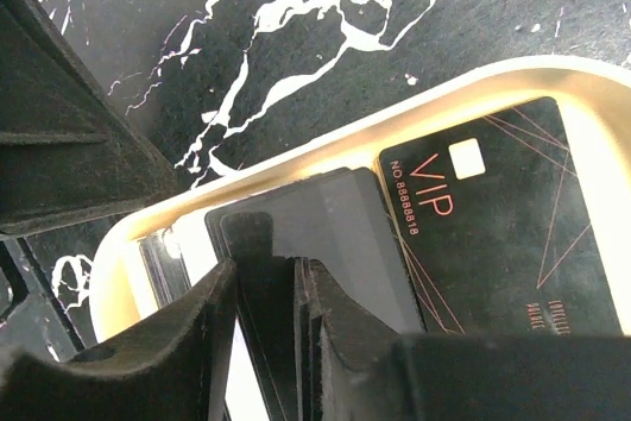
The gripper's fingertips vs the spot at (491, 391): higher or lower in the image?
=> The gripper's fingertips are higher in the image.
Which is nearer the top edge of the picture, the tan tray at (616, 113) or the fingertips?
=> The tan tray at (616, 113) is nearer the top of the picture than the fingertips.
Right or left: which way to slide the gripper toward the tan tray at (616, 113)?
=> From what I can see, right.
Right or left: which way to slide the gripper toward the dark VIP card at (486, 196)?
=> From what I can see, right.
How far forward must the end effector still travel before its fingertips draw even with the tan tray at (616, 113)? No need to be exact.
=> Approx. 2 centimetres.
